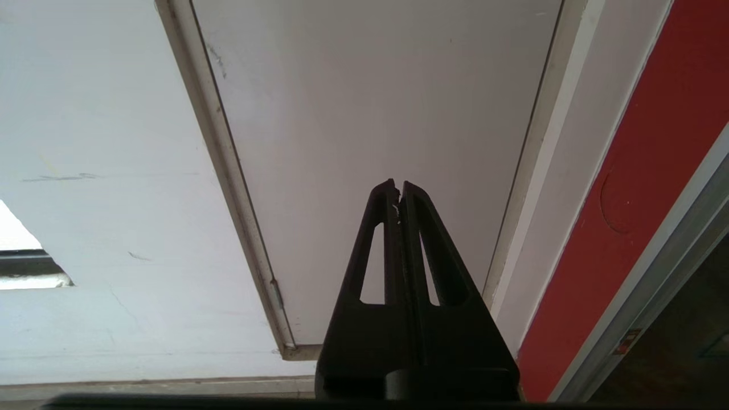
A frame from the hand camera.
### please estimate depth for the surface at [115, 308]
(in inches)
33.5

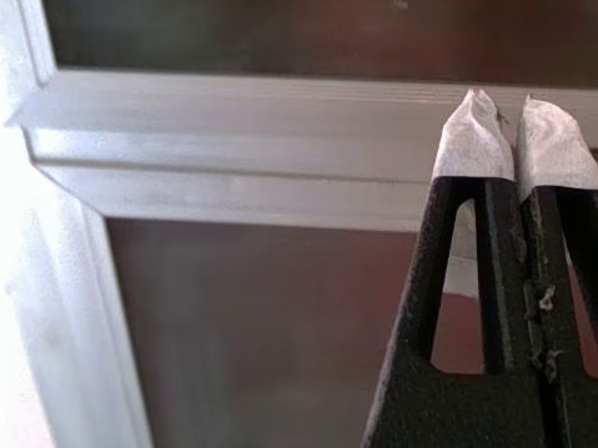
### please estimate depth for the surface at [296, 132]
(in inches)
16.4

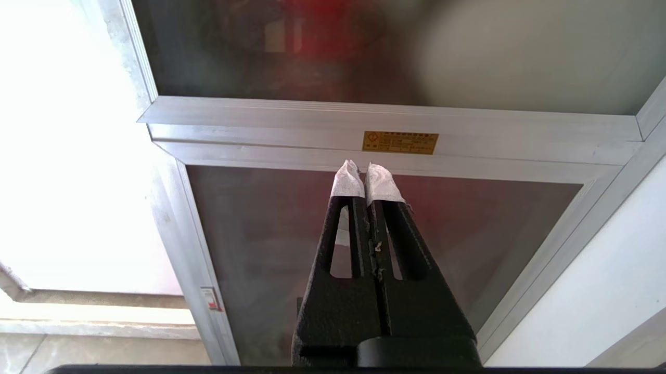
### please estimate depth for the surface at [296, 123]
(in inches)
15.0

